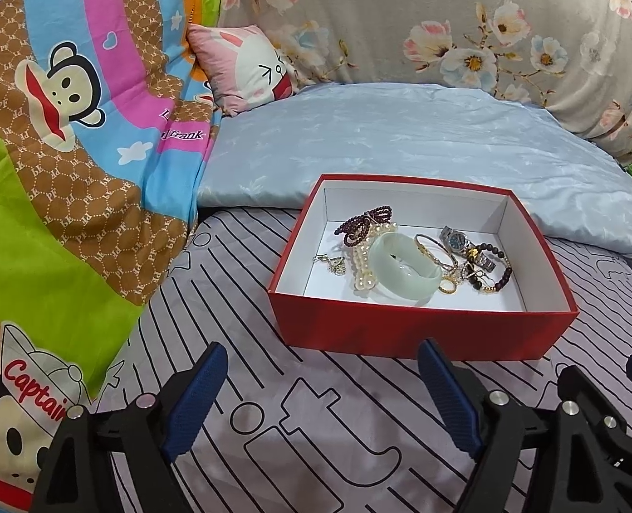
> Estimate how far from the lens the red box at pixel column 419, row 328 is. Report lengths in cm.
16.8 cm
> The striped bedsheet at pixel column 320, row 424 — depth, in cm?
16.7 cm
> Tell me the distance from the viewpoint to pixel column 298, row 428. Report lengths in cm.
16.6 cm
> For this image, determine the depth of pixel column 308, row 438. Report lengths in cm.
16.0 cm
